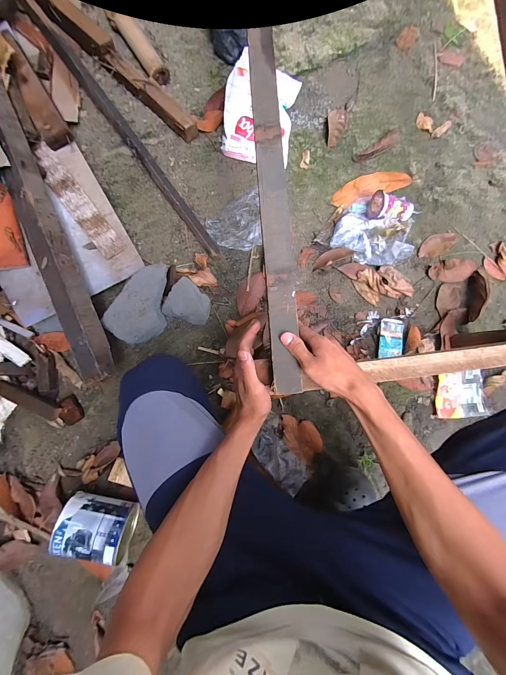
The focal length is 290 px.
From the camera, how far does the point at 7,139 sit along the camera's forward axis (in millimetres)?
585

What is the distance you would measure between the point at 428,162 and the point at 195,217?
2.096ft

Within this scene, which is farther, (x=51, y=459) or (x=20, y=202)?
(x=51, y=459)

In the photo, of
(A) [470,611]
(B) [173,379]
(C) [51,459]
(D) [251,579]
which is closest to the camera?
(A) [470,611]

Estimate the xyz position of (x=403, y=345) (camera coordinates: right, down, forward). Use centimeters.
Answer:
(37.7, 1.9, 72.7)

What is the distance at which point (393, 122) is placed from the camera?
31.24 inches

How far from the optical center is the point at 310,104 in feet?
2.663

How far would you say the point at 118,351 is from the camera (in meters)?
0.681

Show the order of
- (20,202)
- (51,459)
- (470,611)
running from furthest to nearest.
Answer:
(51,459) → (20,202) → (470,611)

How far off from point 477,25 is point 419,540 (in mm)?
1304

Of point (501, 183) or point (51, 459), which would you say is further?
point (501, 183)

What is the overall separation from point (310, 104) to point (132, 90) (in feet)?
1.566

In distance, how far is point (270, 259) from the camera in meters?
0.439

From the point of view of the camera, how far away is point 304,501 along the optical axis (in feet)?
2.204

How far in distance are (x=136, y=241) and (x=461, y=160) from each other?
89.1 centimetres

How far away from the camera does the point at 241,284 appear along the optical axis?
724 millimetres

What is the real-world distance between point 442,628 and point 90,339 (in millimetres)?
701

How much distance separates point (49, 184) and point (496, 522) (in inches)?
39.10

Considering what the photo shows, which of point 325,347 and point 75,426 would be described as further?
point 75,426

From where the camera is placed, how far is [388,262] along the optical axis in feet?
2.333

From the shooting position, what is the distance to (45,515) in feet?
2.013

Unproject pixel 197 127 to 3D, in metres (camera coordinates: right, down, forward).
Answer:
(-0.146, -0.550, 0.760)

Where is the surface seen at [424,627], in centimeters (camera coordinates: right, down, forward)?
(21.4, 36.0, 36.2)
